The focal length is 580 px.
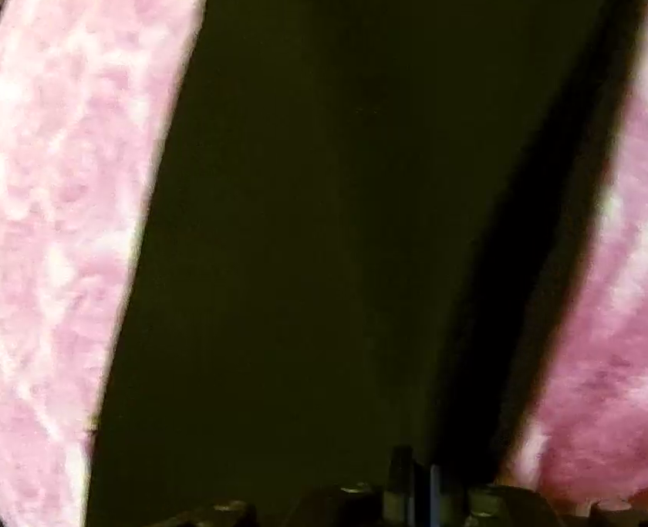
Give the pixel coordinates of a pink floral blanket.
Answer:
(36, 202)

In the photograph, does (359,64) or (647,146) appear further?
(359,64)

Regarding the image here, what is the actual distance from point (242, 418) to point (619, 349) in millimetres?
138

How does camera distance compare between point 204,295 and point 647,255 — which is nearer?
point 647,255

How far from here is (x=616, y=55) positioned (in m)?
0.15

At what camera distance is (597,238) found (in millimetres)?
153

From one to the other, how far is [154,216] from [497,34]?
0.579 ft

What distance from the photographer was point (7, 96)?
0.45m

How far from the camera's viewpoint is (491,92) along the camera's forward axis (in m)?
0.17

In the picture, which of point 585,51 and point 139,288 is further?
point 139,288

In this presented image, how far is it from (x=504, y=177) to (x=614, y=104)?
0.135 ft

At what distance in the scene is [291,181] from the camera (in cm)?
21.5

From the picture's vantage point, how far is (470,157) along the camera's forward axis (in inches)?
6.85

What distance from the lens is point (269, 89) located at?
23.1 centimetres

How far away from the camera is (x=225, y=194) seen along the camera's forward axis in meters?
0.24

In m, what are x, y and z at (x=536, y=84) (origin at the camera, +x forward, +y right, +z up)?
(0.164, 0.063, 0.057)

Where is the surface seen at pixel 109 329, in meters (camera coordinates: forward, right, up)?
(0.296, -0.117, -0.032)

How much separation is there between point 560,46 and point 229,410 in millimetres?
176
